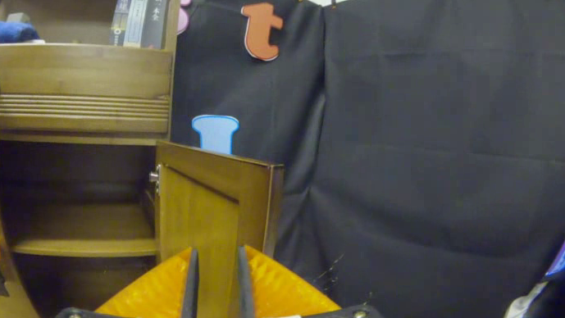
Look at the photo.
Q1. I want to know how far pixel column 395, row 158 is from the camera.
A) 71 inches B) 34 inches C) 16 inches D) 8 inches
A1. B)

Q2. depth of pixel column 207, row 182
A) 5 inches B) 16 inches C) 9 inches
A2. C)

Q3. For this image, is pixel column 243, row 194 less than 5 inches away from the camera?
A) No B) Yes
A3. A)

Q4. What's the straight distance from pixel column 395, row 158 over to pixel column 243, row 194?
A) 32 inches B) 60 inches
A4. A)

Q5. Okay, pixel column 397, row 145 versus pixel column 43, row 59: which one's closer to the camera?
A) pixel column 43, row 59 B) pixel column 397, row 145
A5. A)

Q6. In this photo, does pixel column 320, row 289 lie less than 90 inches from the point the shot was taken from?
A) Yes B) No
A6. A)

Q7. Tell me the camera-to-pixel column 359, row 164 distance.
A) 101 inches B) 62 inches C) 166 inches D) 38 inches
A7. D)

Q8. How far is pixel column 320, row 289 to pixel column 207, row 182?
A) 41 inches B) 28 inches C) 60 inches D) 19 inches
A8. A)

